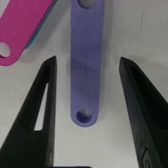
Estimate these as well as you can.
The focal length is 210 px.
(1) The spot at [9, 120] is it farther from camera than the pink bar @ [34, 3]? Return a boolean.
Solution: True
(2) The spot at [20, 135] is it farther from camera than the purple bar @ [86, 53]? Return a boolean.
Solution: False
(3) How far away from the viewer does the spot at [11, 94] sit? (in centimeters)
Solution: 14.5cm
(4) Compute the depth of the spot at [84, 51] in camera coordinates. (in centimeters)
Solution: 12.6cm
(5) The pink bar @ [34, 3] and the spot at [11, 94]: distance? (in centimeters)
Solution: 6.5cm
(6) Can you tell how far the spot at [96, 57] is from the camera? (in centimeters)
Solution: 12.7cm
